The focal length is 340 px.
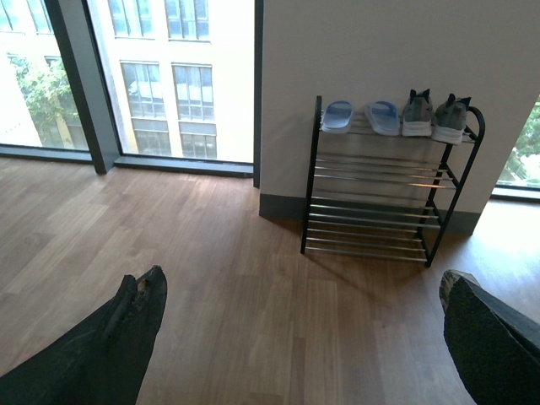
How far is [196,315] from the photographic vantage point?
0.985 meters

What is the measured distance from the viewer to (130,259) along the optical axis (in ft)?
3.872

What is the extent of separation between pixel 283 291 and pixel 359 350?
286mm

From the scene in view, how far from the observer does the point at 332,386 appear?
81.0 centimetres

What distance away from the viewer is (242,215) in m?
1.421

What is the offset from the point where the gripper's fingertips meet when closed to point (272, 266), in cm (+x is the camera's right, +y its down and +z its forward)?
(-0.1, 18.3, 105.9)

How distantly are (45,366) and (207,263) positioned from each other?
1135 millimetres

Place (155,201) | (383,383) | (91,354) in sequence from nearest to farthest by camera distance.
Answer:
(91,354), (383,383), (155,201)

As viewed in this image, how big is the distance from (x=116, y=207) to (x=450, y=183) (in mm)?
1365

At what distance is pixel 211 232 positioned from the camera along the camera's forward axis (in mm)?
1318

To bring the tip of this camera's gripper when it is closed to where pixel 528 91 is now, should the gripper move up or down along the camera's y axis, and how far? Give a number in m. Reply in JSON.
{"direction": "up", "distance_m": 0.378}

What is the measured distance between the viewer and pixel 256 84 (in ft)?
4.271

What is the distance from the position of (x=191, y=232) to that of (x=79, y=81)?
846 millimetres

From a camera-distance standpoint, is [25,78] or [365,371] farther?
[25,78]

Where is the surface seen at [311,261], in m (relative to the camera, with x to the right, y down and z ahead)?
(0.147, 0.190, 1.179)

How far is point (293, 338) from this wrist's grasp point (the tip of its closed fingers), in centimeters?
88.9

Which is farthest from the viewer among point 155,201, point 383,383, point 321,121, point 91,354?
point 155,201

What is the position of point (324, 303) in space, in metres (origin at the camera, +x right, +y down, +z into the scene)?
(0.166, 0.293, 1.020)

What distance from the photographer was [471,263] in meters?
1.143

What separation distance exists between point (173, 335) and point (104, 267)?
1.301 feet

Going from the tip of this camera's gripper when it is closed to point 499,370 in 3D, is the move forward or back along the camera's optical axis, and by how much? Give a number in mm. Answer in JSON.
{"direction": "back", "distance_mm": 25}

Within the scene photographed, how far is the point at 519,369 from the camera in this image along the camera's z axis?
72 mm

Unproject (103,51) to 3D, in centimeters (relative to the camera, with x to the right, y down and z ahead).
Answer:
(-75.3, -70.2, 151.0)

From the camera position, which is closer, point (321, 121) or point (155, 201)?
point (321, 121)

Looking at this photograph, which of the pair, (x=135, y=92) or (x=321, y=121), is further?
(x=135, y=92)

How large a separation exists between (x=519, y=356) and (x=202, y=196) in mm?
1519

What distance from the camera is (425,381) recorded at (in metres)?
0.820
